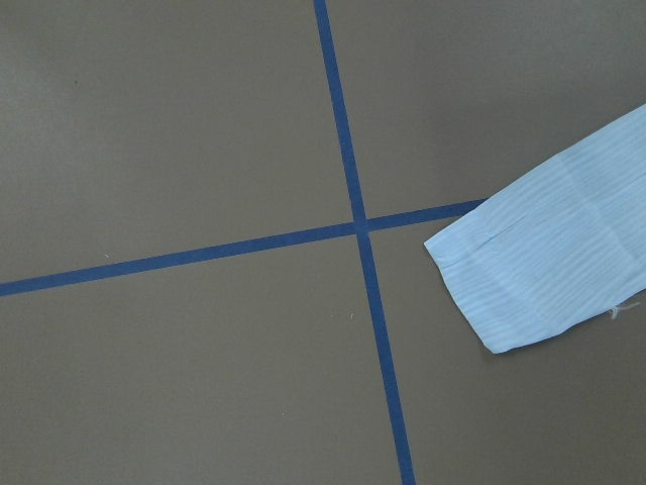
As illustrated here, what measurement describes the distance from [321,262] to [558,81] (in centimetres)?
23.9

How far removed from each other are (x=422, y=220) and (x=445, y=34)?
0.15 meters

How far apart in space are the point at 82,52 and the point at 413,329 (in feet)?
1.14

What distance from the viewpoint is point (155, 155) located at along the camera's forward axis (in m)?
0.37

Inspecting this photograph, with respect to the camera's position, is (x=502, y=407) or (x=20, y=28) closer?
(x=502, y=407)

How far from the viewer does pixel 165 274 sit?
36.5 cm

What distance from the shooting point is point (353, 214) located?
0.37 meters

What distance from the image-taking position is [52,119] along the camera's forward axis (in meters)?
0.38

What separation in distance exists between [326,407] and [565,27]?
0.36 m

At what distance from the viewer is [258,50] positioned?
0.38 metres

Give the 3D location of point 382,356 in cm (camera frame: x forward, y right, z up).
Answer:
(35.7, 4.5, -8.4)

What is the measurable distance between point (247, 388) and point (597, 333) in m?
0.27

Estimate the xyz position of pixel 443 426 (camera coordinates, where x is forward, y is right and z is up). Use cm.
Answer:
(35.1, 9.0, -13.6)

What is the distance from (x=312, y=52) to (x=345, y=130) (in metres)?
0.07

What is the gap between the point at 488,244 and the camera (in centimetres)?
36.2

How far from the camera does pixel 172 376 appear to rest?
358 mm

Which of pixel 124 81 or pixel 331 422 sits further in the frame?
pixel 124 81

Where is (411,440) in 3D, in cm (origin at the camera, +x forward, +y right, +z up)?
(35.1, 6.6, -14.5)

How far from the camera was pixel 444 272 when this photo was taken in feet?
1.18

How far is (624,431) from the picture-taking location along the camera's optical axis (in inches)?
13.73
